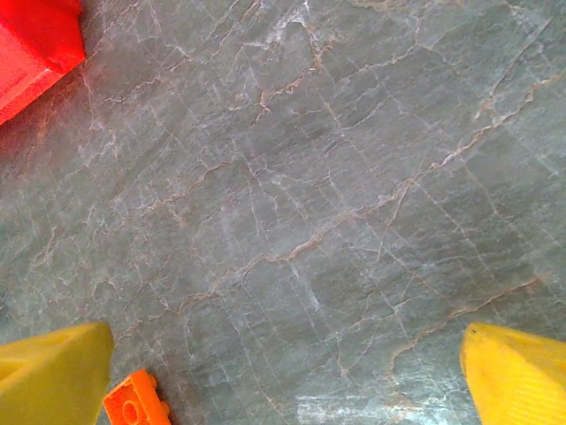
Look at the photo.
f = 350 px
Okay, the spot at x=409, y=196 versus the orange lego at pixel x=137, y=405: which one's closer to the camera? The spot at x=409, y=196.
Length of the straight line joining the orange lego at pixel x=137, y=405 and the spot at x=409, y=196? 17.5 centimetres.
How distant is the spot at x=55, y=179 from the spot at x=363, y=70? 22.3 centimetres.
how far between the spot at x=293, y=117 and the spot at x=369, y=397 11.9 centimetres.
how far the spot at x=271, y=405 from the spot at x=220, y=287 5.9 centimetres.
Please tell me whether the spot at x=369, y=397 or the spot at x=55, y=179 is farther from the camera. The spot at x=55, y=179.
